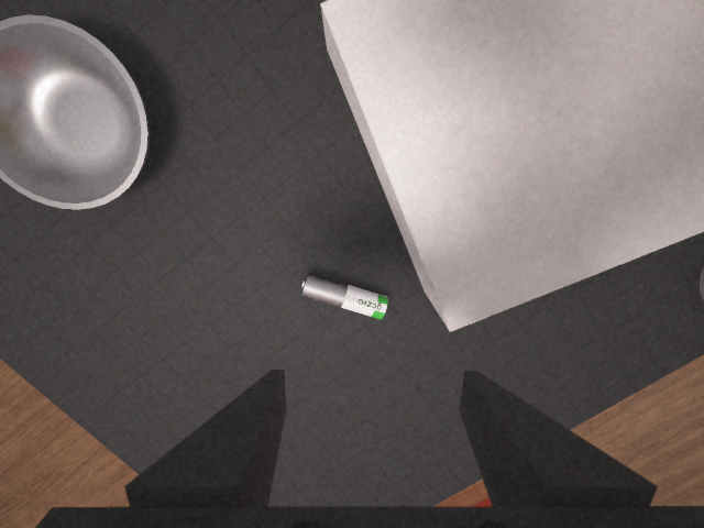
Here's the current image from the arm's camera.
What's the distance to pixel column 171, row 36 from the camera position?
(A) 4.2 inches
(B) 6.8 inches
(B)
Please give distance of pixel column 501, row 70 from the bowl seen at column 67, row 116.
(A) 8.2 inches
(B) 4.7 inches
(A)
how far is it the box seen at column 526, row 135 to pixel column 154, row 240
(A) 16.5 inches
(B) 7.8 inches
(B)
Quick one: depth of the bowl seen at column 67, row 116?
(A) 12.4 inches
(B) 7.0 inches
(B)
